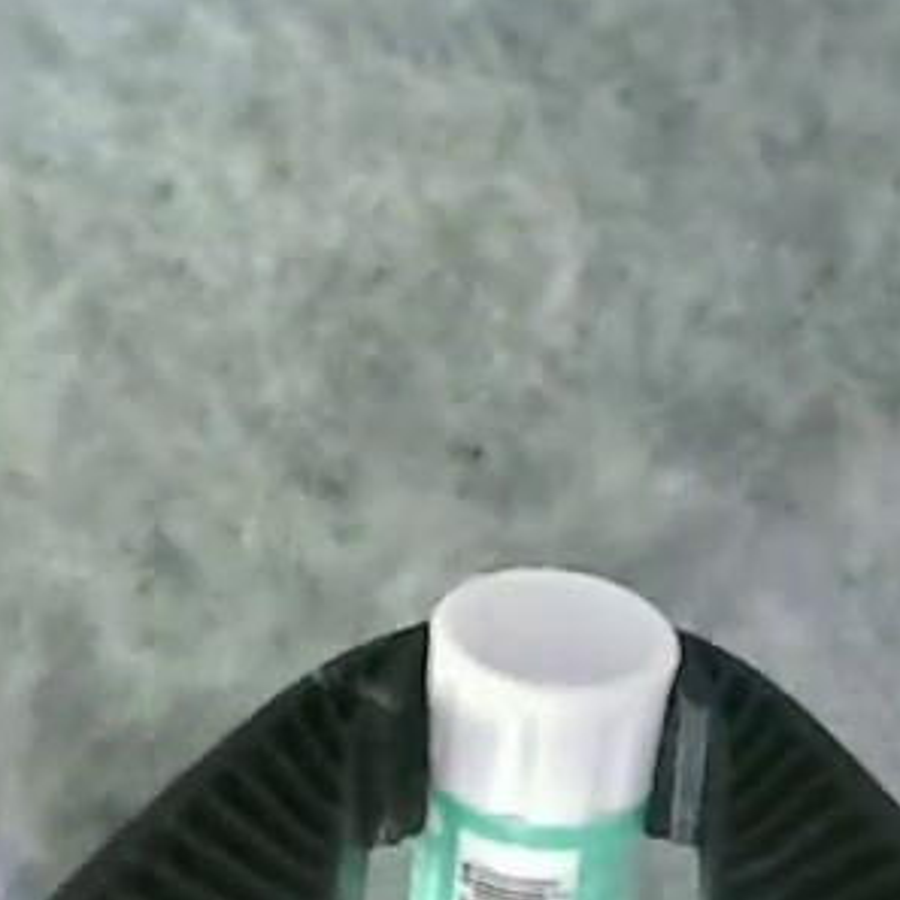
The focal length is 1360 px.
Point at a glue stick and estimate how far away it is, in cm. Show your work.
Pixel: (553, 665)
Endpoints: (413, 868), (631, 887)
Span in the image = sqrt((631 - 413)^2 + (887 - 868)^2) = 219 px
Physical span: about 1.9 cm
Depth = focal length * physical span / span in the image = 1360 * 1.9 / 219 = 11.8 cm
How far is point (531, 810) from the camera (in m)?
0.115
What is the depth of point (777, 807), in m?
0.107
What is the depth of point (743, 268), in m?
0.126
